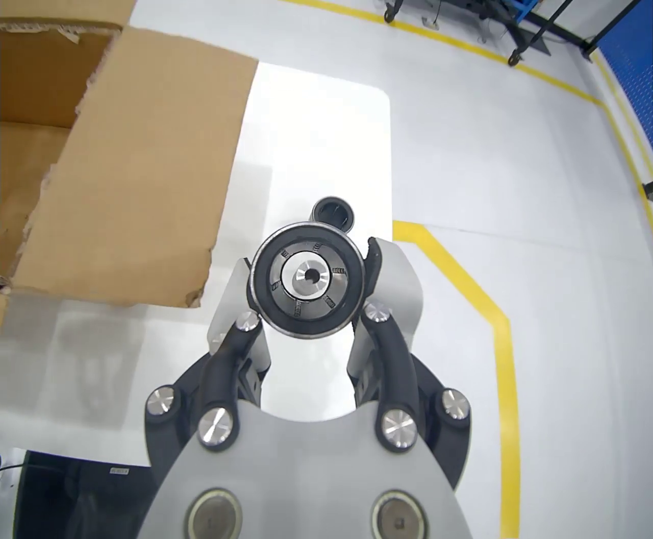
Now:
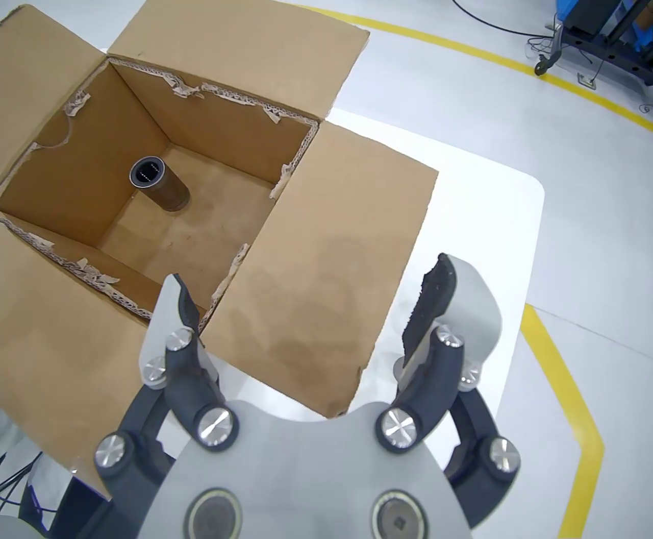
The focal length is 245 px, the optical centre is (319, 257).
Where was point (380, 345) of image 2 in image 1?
hidden
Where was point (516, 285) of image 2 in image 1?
[381, 183]
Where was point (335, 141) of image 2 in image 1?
[140, 43]
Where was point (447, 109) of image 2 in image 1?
[313, 62]
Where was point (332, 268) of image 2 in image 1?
[156, 162]
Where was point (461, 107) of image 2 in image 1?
[325, 59]
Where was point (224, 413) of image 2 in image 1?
on the gripper
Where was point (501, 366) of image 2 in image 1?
hidden
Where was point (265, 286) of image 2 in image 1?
[81, 197]
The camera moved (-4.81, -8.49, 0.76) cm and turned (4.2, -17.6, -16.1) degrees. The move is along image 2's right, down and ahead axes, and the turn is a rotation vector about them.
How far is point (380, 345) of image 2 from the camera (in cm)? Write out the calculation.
Match in image 1: hidden, so can't triangulate
Estimated depth ≈ 32.5 cm
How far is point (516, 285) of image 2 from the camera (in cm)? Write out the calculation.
Match in image 1: (381, 183)
Lens distortion: too large to triangulate
Estimated depth ≈ 33.5 cm
